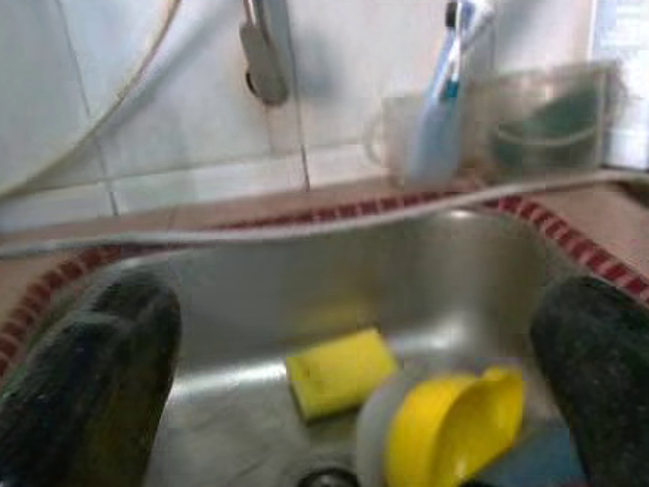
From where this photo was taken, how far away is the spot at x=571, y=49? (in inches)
22.8
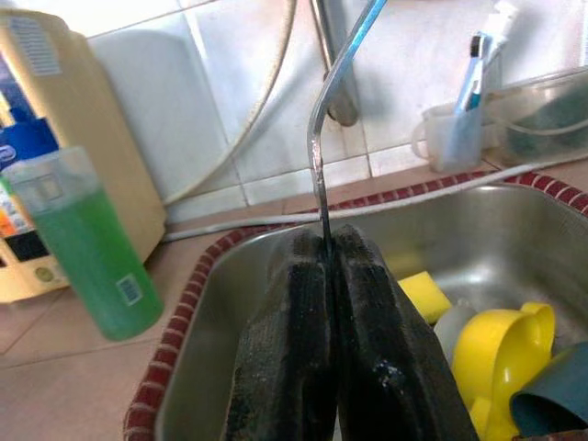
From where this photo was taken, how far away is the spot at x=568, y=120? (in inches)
15.6
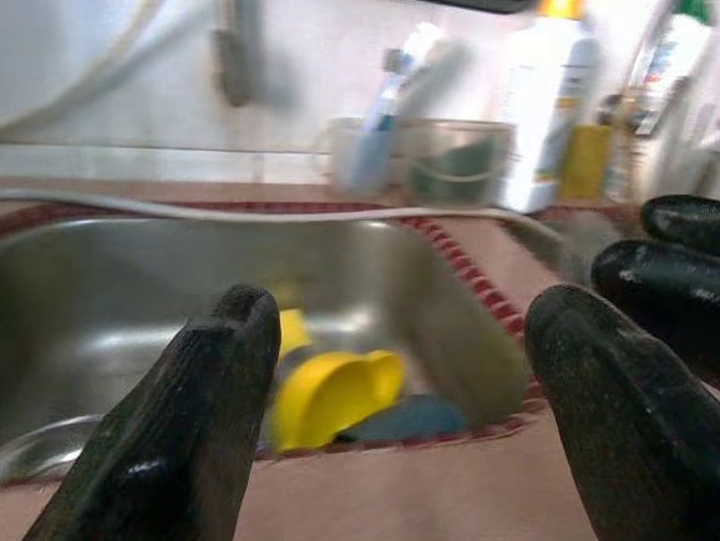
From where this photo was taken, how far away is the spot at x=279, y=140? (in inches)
22.4
